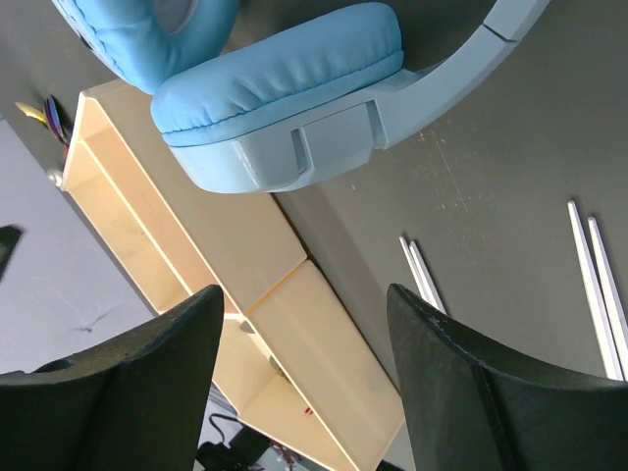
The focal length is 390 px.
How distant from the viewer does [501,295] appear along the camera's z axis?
0.669 ft

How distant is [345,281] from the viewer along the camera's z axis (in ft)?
0.95

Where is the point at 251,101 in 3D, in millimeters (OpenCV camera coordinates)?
(-18, -40, 112)

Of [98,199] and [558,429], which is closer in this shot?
[558,429]

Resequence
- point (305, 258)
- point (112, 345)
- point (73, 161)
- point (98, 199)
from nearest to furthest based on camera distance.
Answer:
point (112, 345)
point (305, 258)
point (73, 161)
point (98, 199)

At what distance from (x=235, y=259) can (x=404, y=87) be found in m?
0.17

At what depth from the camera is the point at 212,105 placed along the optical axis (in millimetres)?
114

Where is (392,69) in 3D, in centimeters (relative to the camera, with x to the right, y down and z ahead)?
(2.5, -5.5, 12.4)

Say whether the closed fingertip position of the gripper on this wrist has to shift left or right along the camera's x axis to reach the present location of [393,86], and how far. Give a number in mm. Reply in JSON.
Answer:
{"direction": "right", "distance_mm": 29}

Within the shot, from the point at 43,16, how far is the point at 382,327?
43.8 cm

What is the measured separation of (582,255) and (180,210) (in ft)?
0.71

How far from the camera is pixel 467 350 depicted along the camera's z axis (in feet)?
0.27

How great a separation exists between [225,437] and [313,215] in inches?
26.56

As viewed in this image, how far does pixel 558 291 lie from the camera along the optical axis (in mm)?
181

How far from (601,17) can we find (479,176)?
0.07 m

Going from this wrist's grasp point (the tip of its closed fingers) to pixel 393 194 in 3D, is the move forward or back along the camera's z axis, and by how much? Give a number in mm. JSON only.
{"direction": "forward", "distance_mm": 65}

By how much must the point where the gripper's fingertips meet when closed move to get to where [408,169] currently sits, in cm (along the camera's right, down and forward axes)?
(5.3, -5.6, 4.9)

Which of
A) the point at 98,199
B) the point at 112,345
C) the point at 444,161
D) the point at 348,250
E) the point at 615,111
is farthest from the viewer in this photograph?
the point at 98,199

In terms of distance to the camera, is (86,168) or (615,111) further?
(86,168)

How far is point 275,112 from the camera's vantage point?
0.12 m

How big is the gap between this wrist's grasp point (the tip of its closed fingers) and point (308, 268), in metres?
0.15

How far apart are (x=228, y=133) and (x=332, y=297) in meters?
0.21

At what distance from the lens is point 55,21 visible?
0.37 metres

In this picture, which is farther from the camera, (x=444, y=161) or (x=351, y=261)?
(x=351, y=261)

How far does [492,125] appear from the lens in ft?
0.52

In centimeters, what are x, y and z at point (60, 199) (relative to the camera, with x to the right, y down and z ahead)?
(-54.6, -8.4, 82.0)

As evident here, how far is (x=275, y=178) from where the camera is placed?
126mm
